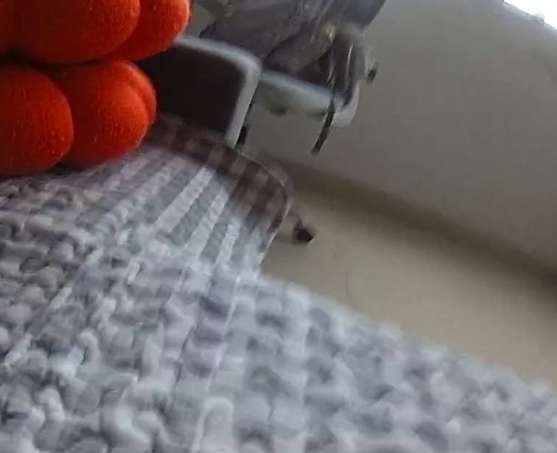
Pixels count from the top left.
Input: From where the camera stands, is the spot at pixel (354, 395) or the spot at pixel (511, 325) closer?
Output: the spot at pixel (354, 395)
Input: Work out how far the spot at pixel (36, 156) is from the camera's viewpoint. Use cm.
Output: around 43.8 cm
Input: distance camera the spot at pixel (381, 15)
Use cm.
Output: around 205.6 cm
